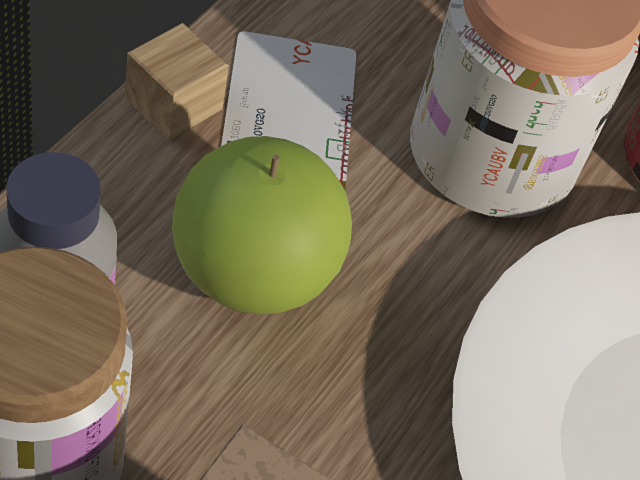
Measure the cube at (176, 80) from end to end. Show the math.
Actual size ≈ 4.3 cm
Endpoints: (141, 45), (211, 115)
Size in the image = √((211 - 141)² + (115 - 45)²) = 99 px
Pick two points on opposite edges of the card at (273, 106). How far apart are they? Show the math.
Actual size ≈ 5.4 cm
Endpoints: (228, 100), (350, 118)
Size in the image = √((350 - 228)² + (118 - 100)²) = 123 px
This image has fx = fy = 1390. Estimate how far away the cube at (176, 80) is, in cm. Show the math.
Depth = focal length × actual size / size in the image = 1390 × 4.3 / 99 = 60.4 cm
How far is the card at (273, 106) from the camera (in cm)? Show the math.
Depth = focal length × actual size / size in the image = 1390 × 5.4 / 123 = 61.0 cm
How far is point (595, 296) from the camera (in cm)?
55.9
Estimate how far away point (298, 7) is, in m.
0.64
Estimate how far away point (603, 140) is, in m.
0.62
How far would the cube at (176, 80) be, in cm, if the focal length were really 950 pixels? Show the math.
Depth = focal length × actual size / size in the image = 950 × 4.3 / 99 = 41.3 cm
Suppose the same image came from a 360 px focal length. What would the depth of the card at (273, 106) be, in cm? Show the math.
Depth = focal length × actual size / size in the image = 360 × 5.4 / 123 = 15.8 cm
